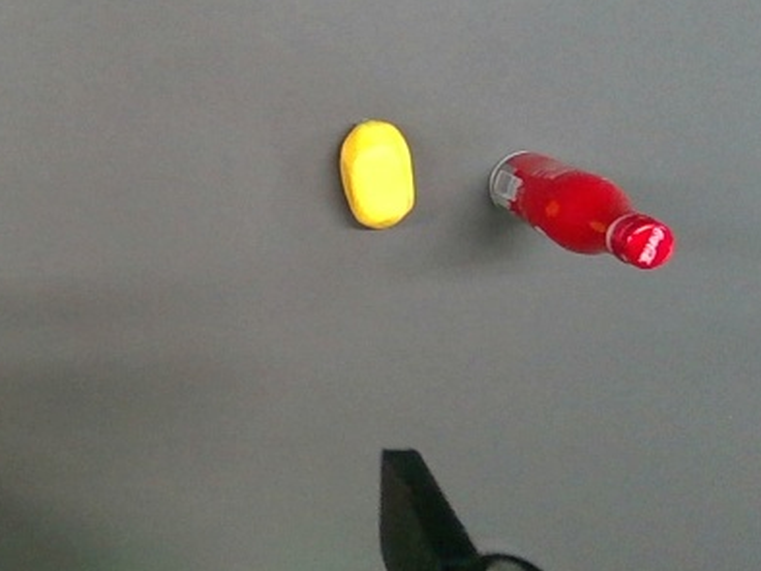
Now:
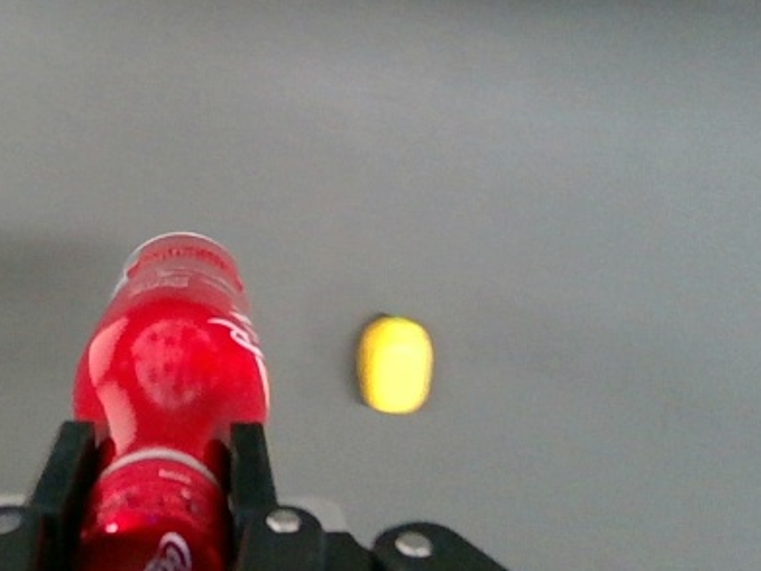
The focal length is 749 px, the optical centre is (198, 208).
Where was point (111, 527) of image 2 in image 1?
moved
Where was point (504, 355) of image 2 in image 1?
[496, 138]
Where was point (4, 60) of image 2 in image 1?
out of view
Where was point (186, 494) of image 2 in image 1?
moved
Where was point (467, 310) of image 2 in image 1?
[446, 98]
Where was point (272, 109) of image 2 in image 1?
out of view
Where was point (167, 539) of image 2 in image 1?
moved
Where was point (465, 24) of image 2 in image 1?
out of view
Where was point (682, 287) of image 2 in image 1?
[673, 21]
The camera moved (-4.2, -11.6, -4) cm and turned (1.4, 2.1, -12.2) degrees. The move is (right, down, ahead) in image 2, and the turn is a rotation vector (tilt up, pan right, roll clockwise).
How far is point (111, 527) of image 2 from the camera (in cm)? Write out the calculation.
Match in image 1: it moved, so can't triangulate
Estimated depth ≈ 11.3 cm
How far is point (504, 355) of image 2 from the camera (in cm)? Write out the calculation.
Match in image 1: (496, 138)
Lens distortion: small
Without the rotation = (496, 138) rotated by (-1.4, -2.1, 12.2) degrees = (471, 218)
Shift in y = 218 − 355 = -137 px
Pixels from centre = 218 − 208 = 10 px
Depth = (focal length × move down − pixels from centre × move ahead) ÷ shift = (749 × (-11.6) − 10 × (-4)) ÷ (-137) = (-8688.4 − (-40)) ÷ (-137) = -8648.4 ÷ (-137) = 63.1 cm
